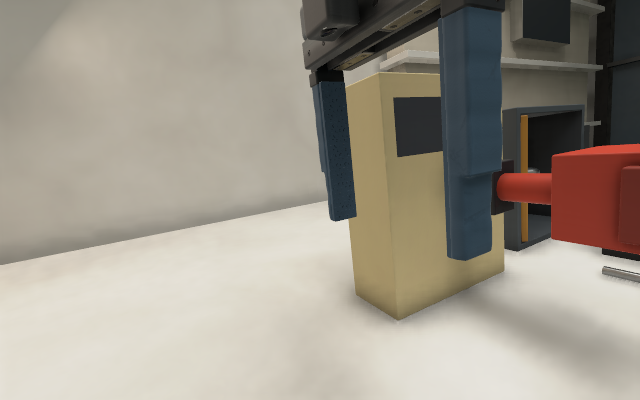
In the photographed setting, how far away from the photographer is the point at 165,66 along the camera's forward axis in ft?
3.548

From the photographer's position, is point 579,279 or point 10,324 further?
point 10,324

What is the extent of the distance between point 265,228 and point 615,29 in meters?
2.981

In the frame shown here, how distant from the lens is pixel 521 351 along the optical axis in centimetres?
29.3

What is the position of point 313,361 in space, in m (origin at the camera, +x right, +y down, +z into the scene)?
(-0.007, 0.168, 0.312)

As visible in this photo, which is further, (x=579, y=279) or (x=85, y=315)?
(x=85, y=315)

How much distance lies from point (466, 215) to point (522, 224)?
0.481m

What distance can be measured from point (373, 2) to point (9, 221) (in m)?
1.250

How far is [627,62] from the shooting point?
2146mm

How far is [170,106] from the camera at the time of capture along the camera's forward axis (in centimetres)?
110.0

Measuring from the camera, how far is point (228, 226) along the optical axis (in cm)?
102.0

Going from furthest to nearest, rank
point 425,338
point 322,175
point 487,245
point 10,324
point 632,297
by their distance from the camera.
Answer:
1. point 322,175
2. point 10,324
3. point 632,297
4. point 425,338
5. point 487,245

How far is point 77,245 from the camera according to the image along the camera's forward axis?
1004 mm

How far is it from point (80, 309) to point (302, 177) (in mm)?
975

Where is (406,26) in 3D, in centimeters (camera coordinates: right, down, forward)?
(5.5, -11.1, 19.2)

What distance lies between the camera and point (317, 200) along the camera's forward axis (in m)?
1.424

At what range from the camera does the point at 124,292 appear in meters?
0.550

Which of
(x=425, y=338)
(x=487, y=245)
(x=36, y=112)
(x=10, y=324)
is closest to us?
(x=487, y=245)

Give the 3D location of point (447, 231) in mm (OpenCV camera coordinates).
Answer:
(68, 17, 160)

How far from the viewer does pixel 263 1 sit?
122.6 cm

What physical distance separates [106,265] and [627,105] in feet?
10.743

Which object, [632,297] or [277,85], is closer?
[632,297]

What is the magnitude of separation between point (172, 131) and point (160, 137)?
0.154 ft
